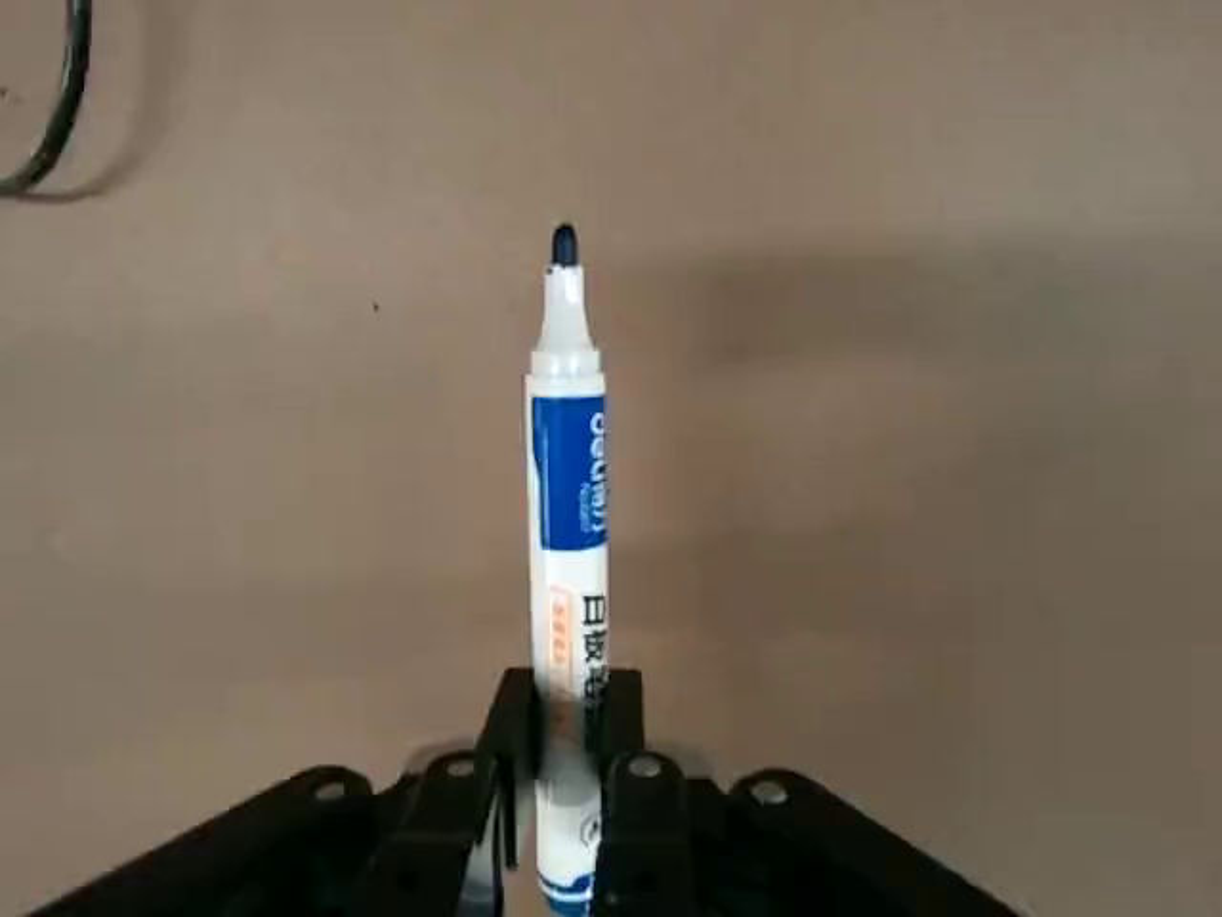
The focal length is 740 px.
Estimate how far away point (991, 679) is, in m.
0.24
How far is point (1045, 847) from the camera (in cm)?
25.6
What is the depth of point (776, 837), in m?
0.10
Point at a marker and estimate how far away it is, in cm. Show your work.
Location: (566, 386)
Opposite edges: (531, 571), (606, 569)
Size in pixels = √((606 - 531)² + (571 - 569)²) = 75 px
Actual size ≈ 1.4 cm
Depth = focal length × actual size / size in pixels = 740 × 1.4 / 75 = 13.8 cm
